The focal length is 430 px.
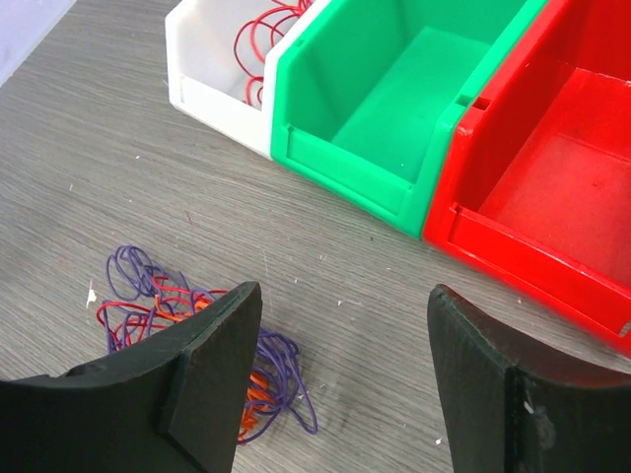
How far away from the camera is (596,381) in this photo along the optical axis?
60 millimetres

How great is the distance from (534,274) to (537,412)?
152mm

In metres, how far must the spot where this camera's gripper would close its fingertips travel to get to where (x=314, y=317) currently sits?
0.121

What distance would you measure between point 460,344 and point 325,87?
224 mm

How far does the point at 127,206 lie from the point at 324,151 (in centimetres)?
19.4

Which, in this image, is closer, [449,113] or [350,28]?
[449,113]

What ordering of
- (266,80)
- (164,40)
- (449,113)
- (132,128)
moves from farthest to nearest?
(164,40) → (132,128) → (266,80) → (449,113)

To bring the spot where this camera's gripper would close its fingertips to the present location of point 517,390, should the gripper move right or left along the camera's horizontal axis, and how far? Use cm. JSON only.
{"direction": "right", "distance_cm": 2.5}

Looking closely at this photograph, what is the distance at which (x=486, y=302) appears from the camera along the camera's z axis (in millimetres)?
233

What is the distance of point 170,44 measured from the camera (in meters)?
0.330

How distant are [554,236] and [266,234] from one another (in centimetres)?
18.5

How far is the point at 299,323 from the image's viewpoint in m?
0.267

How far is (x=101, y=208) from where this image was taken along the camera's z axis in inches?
14.80

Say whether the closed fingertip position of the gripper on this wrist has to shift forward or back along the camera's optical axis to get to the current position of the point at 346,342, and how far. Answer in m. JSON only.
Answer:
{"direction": "forward", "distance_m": 0.103}

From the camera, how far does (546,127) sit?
10.31 inches

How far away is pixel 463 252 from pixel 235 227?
0.170 metres

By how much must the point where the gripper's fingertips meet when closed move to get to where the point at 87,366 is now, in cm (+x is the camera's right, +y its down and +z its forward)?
(-5.0, 0.4, -6.9)

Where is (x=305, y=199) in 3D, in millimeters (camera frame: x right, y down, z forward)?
(-7, -26, 307)

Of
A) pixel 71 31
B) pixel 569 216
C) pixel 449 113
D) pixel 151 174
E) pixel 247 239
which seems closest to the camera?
pixel 449 113

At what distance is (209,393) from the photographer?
0.099 meters

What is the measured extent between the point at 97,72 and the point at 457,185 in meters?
0.429

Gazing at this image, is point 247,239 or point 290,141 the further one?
point 247,239

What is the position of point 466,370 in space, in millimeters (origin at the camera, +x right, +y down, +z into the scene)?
(36, 32, 99)

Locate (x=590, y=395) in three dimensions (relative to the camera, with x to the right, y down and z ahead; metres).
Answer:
(0.032, 0.019, 0.047)

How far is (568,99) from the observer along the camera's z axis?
0.265 meters

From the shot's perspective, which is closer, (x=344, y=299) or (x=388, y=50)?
(x=344, y=299)

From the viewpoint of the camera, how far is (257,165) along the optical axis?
33.7 cm
